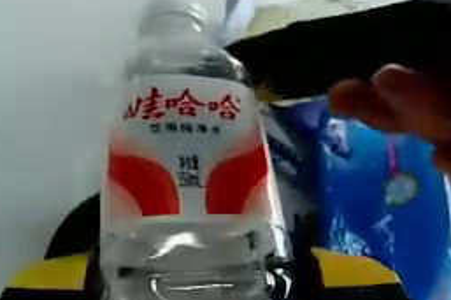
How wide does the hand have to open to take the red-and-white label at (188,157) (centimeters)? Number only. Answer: 4.5
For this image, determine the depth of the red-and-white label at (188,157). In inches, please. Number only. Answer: 3.9
